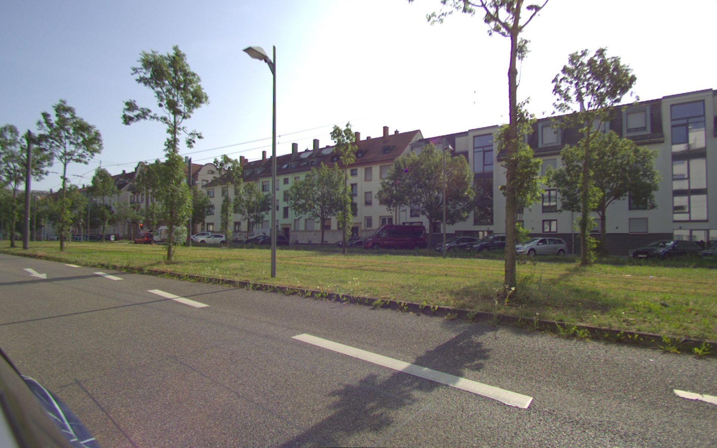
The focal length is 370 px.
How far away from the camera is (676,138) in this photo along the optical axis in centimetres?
3399

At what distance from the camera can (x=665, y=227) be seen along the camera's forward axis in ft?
98.6

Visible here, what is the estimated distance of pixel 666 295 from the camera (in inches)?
279

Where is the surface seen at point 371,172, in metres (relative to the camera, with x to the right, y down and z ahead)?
(2.36, -6.28, 47.71)

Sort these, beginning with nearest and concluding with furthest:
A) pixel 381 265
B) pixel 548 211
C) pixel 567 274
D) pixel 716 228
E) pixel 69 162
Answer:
pixel 567 274 < pixel 381 265 < pixel 69 162 < pixel 716 228 < pixel 548 211

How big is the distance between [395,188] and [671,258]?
2129 cm

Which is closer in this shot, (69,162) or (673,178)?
(69,162)

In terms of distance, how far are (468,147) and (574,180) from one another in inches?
641

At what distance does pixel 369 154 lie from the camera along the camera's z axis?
164ft

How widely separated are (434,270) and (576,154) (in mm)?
17583

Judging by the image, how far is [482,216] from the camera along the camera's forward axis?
145 ft

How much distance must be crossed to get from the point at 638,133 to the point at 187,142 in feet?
116

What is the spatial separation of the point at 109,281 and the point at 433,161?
27579mm

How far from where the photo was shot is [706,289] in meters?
8.58

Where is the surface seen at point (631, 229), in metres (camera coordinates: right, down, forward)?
(23.55, 0.53, 31.48)

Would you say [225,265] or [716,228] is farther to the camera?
[716,228]

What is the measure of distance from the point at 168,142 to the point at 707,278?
18710mm

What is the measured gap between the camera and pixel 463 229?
131ft

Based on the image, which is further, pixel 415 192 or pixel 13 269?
pixel 415 192

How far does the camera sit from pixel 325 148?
59.6 metres

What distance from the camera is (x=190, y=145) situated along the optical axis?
15.8m

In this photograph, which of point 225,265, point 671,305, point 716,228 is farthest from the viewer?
point 716,228

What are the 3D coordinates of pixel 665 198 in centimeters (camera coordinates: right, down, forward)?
(2527, -189, 3013)
